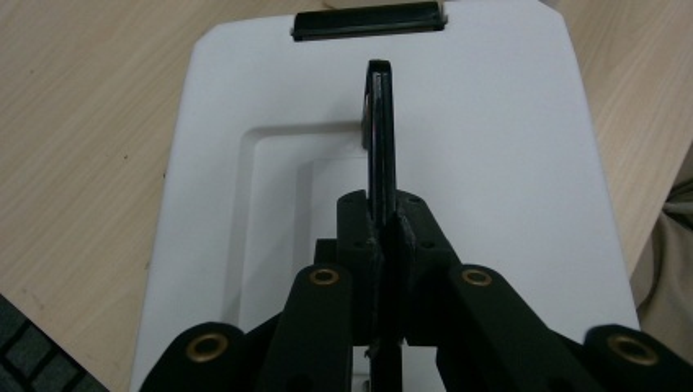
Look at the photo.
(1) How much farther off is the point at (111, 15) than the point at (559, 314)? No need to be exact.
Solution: 17 centimetres
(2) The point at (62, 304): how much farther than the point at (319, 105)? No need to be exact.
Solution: 8 centimetres
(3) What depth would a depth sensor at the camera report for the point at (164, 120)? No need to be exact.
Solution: 26 centimetres
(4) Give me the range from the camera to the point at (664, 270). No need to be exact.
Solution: 30 centimetres
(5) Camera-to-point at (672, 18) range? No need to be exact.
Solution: 27 centimetres
